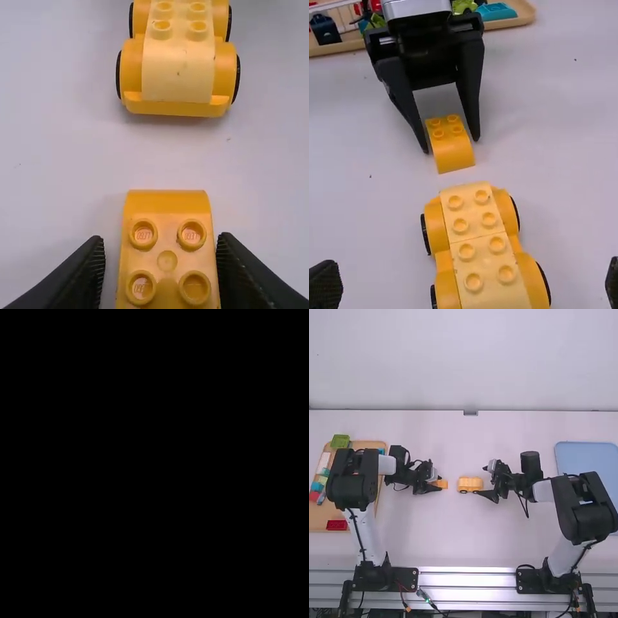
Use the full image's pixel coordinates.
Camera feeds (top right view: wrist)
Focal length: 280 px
fingertip-to-car at column 480, row 247 lateral offset (m; positive means right): 0.004
delta to the studs at column 473, row 281 (gripper frame) (m; positive means right and up and forward): (0.001, -0.034, 0.028)
the car at column 480, row 247 along-axis offset from the gripper tips (m): 0.044
